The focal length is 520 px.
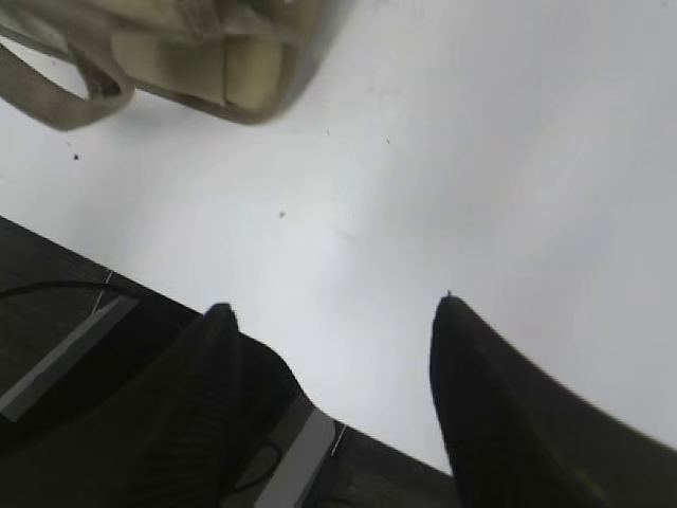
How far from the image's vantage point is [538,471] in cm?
6.3

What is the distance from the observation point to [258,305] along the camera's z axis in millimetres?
338

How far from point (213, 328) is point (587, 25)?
31.3 centimetres

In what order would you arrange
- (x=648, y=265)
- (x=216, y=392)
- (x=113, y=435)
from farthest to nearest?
(x=648, y=265), (x=216, y=392), (x=113, y=435)

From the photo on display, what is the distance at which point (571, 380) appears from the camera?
323 mm

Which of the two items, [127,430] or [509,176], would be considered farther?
[509,176]

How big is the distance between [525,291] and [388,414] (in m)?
0.12

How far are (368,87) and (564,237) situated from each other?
0.502 ft

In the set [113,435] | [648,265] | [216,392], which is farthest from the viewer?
[648,265]

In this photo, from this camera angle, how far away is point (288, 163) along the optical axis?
1.096 ft

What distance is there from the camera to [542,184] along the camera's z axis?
1.054ft

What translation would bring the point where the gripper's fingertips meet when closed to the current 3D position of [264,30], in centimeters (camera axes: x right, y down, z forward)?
(-3.4, -12.2, 12.4)

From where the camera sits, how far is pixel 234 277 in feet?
1.11

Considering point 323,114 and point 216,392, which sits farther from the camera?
point 323,114

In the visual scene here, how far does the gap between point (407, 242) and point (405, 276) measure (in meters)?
0.02

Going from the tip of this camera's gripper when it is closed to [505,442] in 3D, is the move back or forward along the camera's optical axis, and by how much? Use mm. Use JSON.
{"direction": "back", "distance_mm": 46}

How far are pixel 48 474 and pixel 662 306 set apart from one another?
0.34 m

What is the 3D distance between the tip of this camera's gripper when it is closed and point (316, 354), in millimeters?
221

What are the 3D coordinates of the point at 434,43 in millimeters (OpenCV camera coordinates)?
(58, -119, 325)

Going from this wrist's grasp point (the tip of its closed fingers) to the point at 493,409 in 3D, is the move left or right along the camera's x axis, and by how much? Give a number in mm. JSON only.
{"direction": "right", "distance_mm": 25}

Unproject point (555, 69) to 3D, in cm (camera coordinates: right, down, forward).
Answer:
(13.1, -10.1, 31.9)

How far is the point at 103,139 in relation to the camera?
34.4 cm

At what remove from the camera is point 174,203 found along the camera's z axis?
341mm

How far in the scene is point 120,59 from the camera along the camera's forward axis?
1.007 feet

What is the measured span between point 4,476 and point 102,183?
12.37 inches

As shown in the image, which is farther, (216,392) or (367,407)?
(367,407)

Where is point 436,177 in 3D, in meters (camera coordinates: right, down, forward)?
(0.060, -0.036, 0.326)
